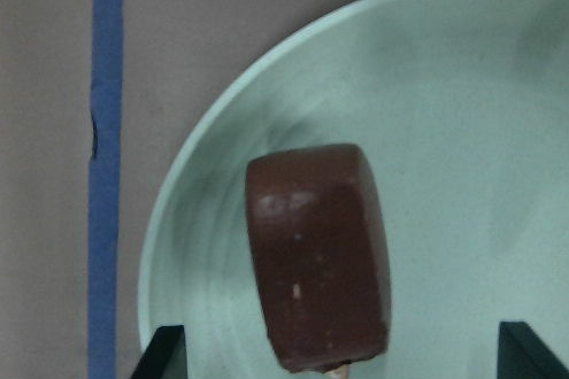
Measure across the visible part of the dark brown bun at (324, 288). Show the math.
Actual span ≈ 6.1 cm
Edge pixels: (302, 149), (337, 369)
Span in the image = √((337 - 302)² + (369 - 149)²) = 223 px
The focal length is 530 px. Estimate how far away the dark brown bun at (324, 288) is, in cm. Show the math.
Depth = focal length × actual span / span in the image = 530 × 6.1 / 223 = 14.5 cm
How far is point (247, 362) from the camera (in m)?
0.185
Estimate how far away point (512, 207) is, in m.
0.176
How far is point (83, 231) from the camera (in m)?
0.182
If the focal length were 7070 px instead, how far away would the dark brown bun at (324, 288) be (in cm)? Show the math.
Depth = focal length × actual span / span in the image = 7070 × 6.1 / 223 = 193.4 cm
